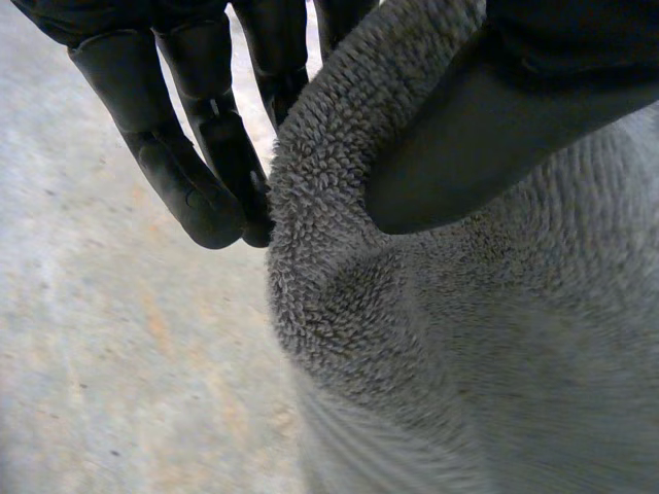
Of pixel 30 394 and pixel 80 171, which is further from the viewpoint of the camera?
pixel 80 171

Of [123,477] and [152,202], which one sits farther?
[152,202]

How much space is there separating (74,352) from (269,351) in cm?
24.7

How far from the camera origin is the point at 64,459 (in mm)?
470

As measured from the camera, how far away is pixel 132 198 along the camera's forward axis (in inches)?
23.14

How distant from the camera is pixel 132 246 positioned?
56.3 centimetres

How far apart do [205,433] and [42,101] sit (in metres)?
0.565

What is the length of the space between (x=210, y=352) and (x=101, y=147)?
359 millimetres

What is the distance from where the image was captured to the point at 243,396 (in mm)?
506

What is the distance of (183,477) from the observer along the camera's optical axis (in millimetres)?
472

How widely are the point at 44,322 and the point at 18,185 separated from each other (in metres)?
0.213

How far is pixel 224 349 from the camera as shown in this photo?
52.5cm

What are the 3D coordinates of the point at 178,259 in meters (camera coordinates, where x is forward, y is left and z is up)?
(0.562, 0.211, -0.013)

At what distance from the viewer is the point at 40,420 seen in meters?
0.482

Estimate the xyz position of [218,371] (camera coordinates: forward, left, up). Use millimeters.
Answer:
(515, 143, -154)

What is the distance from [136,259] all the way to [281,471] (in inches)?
13.27

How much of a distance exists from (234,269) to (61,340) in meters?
0.235

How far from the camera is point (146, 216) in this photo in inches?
22.81

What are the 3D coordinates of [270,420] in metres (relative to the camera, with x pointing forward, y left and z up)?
(0.499, 0.075, -0.211)

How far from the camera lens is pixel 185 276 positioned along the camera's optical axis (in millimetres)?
555

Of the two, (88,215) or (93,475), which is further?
(88,215)
